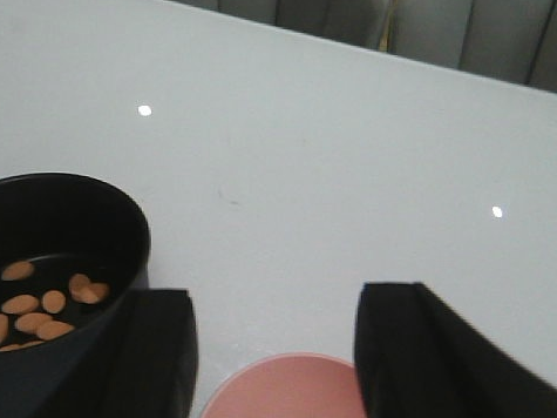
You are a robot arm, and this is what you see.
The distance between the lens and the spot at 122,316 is 101 mm.
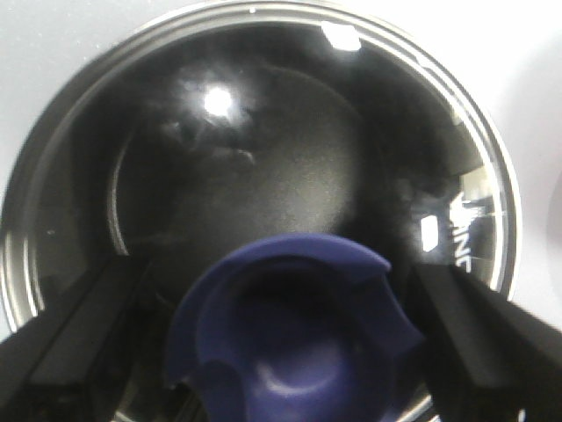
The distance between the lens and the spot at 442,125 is 167 mm.
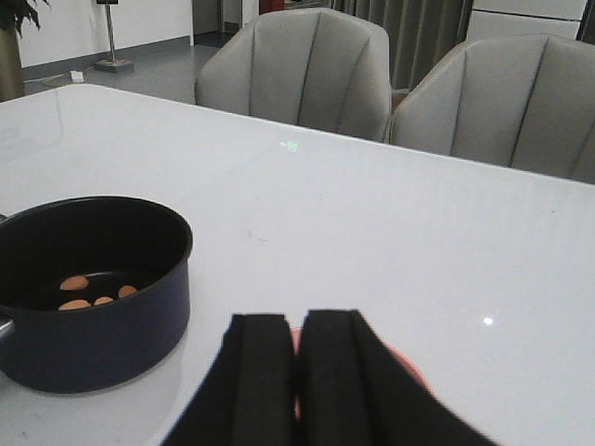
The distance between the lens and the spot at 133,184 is 692 mm.
